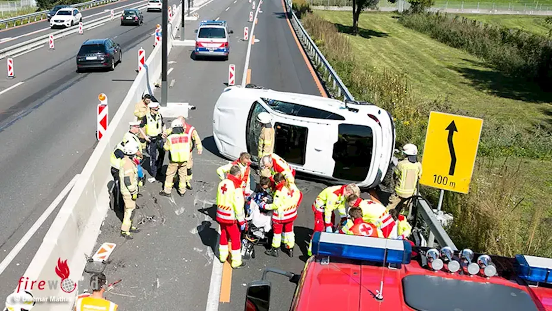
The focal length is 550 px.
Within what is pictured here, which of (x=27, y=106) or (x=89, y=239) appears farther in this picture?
(x=27, y=106)

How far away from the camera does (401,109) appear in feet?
53.2

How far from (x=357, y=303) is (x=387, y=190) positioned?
848 cm

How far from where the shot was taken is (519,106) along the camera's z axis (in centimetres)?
2705

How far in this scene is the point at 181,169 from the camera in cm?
1115

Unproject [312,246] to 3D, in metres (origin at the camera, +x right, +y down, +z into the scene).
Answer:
(0.31, 0.76, 4.55)

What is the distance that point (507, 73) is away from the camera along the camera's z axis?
34.1 metres

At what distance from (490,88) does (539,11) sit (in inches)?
1962

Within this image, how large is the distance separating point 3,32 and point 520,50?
35.4 m

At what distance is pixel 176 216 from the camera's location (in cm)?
1037

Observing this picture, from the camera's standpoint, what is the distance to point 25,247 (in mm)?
9164

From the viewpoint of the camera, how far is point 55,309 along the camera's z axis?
22.1 feet

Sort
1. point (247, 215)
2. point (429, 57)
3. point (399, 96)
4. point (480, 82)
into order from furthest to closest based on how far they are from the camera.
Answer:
point (429, 57) > point (480, 82) > point (399, 96) > point (247, 215)

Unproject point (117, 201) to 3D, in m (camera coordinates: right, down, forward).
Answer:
(-3.00, 0.87, 10.41)

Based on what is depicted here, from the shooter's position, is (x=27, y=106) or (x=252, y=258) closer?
(x=252, y=258)

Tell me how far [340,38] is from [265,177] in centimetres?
2450

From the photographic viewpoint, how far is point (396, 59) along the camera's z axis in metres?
38.5

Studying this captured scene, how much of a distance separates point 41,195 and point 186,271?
4733 millimetres

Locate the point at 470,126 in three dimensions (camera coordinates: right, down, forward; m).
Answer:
(2.92, -0.43, 8.26)

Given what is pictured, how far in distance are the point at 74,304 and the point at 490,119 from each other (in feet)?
62.7

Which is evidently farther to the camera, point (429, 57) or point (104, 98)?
point (429, 57)

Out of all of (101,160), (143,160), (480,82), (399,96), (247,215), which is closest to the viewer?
(247,215)

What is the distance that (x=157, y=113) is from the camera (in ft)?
40.2
